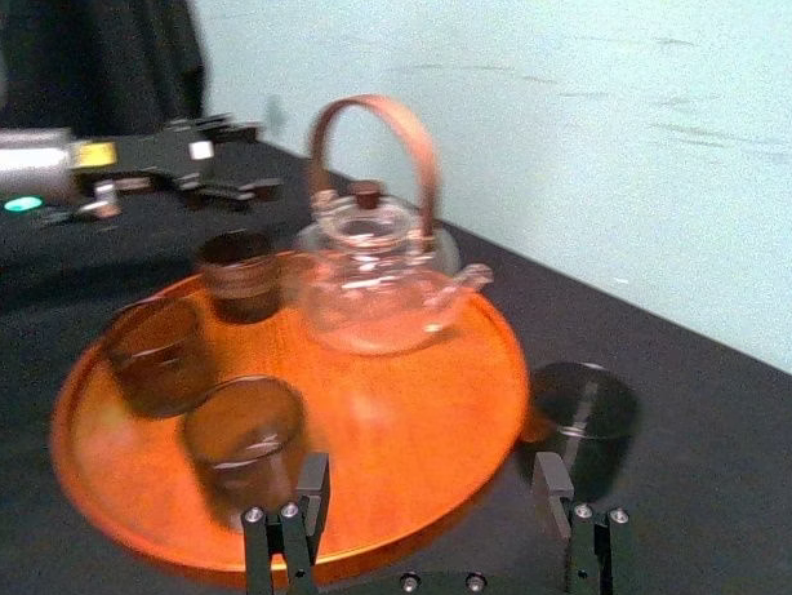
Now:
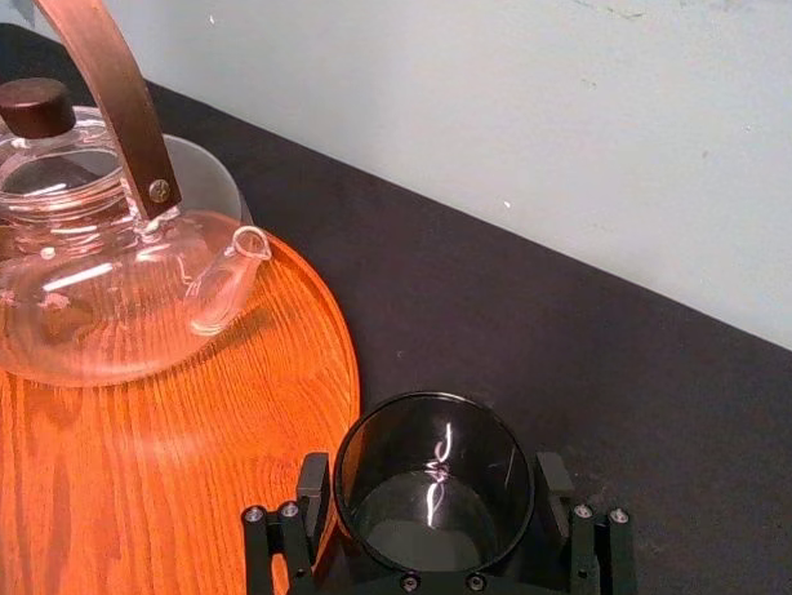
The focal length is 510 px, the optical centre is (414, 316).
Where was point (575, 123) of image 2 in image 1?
[677, 226]
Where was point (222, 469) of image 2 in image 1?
[436, 407]
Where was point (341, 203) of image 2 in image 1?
[500, 271]
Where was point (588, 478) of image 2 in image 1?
[674, 448]
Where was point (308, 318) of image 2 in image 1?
[483, 335]
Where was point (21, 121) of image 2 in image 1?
[362, 200]
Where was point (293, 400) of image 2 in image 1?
[476, 379]
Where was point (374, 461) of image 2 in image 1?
[538, 402]
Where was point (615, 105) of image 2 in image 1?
[705, 216]
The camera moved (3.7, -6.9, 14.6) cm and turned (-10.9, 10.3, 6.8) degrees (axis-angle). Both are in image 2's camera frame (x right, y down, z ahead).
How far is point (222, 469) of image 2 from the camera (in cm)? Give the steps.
Match in image 1: (436, 407)
Lens distortion: small
With the camera's turn undone = (436, 407) rotated by (10.9, -10.3, -6.8) degrees = (349, 312)
Disparity in y = 312 - 469 = -157 px
Pixels from centre = 312 - 316 = -4 px
Depth = (focal length * move down - pixels from centre * move ahead) / disparity = (510 * (-6.9) - (-4) * 14.6) / (-157) = (-3519 - (-58.4)) / (-157) = -3460.6 / (-157) = 22.0 cm
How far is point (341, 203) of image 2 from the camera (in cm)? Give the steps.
Match in image 1: (500, 271)
Lens distortion: small
With the camera's turn undone = (500, 271) rotated by (10.9, -10.3, -6.8) degrees = (397, 167)
Disparity in x = 397 - 341 = 56 px
Pixels from centre = 397 - 414 = -17 px
Depth = (focal length * move right - pixels from centre * move ahead) / disparity = (510 * 3.7 - (-17) * 14.6) / 56 = (1887 - (-248.2)) / 56 = 2135.2 / 56 = 38.1 cm
